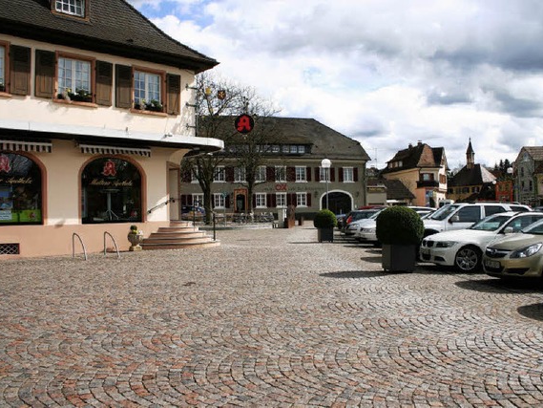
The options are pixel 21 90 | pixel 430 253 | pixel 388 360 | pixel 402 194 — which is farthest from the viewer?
pixel 402 194

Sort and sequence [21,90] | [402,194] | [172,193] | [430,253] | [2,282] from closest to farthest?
[2,282]
[430,253]
[21,90]
[172,193]
[402,194]

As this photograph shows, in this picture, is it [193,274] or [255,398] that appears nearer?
[255,398]

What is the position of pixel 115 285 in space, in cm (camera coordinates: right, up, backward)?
(-316, -165, -1083)

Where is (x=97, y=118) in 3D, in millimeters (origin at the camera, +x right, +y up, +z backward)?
(-5960, 2948, -18297)

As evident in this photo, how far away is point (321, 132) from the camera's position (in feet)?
212

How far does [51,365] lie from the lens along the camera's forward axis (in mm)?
5544

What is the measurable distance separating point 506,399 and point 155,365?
3.36m

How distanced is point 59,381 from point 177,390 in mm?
1193

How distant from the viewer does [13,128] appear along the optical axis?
15.9m

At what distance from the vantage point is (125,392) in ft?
15.6

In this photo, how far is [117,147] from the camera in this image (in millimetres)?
18679

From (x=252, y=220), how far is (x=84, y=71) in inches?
998

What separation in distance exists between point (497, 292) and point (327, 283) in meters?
3.26

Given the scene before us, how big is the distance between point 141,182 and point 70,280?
339 inches

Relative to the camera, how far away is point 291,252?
18.1 m

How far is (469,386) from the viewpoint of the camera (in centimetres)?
479

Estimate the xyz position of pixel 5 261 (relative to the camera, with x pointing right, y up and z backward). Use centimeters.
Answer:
(-783, -169, -1573)

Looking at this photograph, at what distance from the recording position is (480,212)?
57.1 ft

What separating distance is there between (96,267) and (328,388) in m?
10.5

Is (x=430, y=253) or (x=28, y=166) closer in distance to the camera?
(x=430, y=253)

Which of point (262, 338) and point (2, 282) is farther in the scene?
point (2, 282)

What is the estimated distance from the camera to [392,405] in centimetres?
438
